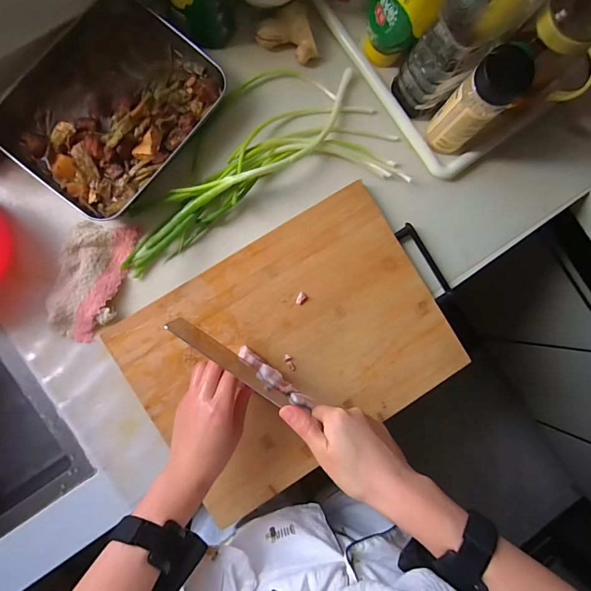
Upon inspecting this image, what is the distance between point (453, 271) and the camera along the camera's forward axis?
54.3 cm

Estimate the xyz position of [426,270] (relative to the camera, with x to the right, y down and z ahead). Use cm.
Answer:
(18.7, -3.6, 54.5)

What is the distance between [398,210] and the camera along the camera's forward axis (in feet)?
1.773

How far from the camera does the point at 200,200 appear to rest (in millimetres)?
488

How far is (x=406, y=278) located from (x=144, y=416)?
0.399 m

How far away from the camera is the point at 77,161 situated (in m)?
0.482

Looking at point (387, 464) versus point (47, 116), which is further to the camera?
point (47, 116)

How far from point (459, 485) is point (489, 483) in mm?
125

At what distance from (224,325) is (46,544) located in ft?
1.306

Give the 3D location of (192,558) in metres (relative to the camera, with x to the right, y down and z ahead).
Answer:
(-0.104, 0.266, 0.385)

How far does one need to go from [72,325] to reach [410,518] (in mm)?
446

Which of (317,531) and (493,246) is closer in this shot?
(317,531)

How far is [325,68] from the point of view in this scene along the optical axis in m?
0.511

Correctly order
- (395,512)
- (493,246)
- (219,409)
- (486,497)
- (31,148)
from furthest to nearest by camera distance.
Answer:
(486,497), (493,246), (31,148), (219,409), (395,512)

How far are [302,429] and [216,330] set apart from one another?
0.194 meters

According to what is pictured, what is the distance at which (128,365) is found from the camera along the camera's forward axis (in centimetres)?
48.4

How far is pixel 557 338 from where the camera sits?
108.5 cm

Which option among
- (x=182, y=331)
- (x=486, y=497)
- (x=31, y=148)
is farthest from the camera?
(x=486, y=497)

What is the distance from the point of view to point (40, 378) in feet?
1.617

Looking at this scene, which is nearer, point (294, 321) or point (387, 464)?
point (387, 464)

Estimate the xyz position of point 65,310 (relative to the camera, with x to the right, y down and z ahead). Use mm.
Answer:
(-291, 19, 481)

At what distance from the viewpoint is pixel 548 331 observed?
3.682 ft

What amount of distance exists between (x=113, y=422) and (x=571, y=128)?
2.547 ft
